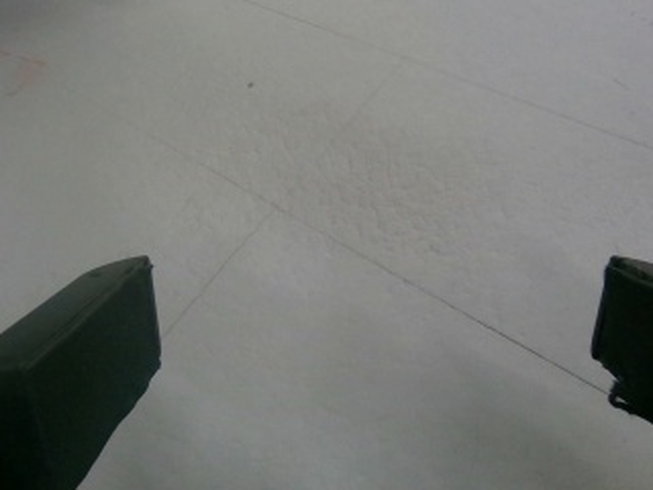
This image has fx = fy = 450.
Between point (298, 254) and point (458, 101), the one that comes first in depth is point (298, 254).
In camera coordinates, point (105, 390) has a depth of 3 inches.
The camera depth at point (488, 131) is 7 inches.
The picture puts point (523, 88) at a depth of 7 inches.
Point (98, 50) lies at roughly 9 inches from the camera.
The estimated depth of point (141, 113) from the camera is 8 inches.
